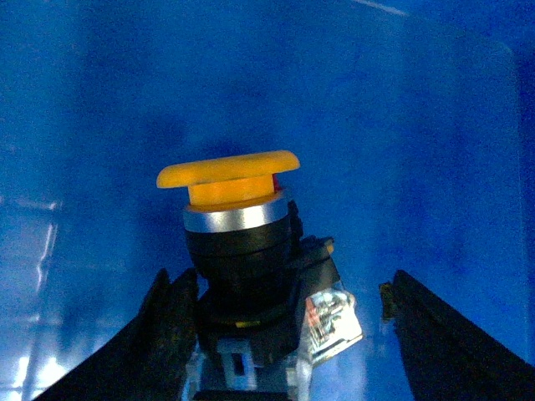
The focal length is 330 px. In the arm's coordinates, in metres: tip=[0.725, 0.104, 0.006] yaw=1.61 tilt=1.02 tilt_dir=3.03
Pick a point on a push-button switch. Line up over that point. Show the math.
Push-button switch: at (238, 242)
Going straight down, the gripper lands at: (293, 279)
Error right in the picture ≈ -0.020 m
Error up in the picture ≈ 0.006 m
Picture right, in the arm's axes = (cos(yaw), sin(yaw)) = (cos(1.61), sin(1.61)) = (-0.039, 0.999)
Picture up, in the arm's axes = (-sin(yaw), cos(yaw)) = (-0.999, -0.039)
Move = error right · picture right + error up · picture up = -0.020 · (-0.039, 0.999) + 0.006 · (-0.999, -0.039) = (-0.005, -0.020) m
Target = tip + move = (0.725, 0.104) + (-0.005, -0.020) = (0.720, 0.084) m
Length of the move = √((-0.005)² + (-0.020)²) = 0.021 m
Lined up before the move (within 0.02 m)? 0.021 ≥ 0.02, so no
